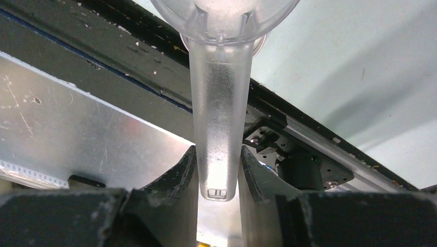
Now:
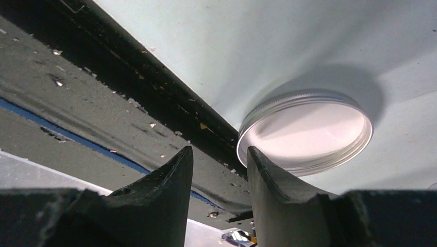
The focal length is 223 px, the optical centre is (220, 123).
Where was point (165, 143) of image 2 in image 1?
[150, 59]
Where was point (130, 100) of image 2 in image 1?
[119, 26]
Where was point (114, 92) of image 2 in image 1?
[109, 22]
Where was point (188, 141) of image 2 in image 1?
[162, 52]
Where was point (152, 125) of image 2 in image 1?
[137, 44]
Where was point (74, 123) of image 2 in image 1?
[101, 54]
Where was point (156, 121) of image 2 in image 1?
[138, 39]
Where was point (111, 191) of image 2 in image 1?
[140, 119]
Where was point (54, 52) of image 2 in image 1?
[78, 4]
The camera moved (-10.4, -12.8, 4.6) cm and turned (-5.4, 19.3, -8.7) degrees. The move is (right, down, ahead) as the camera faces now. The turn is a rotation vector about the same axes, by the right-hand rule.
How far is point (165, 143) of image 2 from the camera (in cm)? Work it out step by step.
Match in image 1: (150, 59)
Lens distortion: small
Corrected for the turn = (150, 59) rotated by (5.4, -19.3, 8.7) degrees = (65, 2)
Disparity in y = 2 - 143 = -141 px
Pixels from centre = 2 - 123 = -121 px
Depth = (focal length × move down - pixels from centre × move ahead) / disparity = (223 × (-12.8) - (-121) × 4.6) / (-141) = (-2854.4 - (-556.6)) / (-141) = -2297.8 / (-141) = 16.3 cm
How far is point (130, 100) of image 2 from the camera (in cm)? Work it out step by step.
Match in image 1: (119, 26)
Lens distortion: small
Corrected for the turn = (119, 26) rotated by (5.4, -19.3, 8.7) degrees = (22, -55)
Disparity in y = -55 - 100 = -155 px
Pixels from centre = -55 - 123 = -178 px
Depth = (focal length × move down - pixels from centre × move ahead) / disparity = (223 × (-12.8) - (-178) × 4.6) / (-155) = (-2854.4 - (-818.8)) / (-155) = -2035.6 / (-155) = 13.1 cm
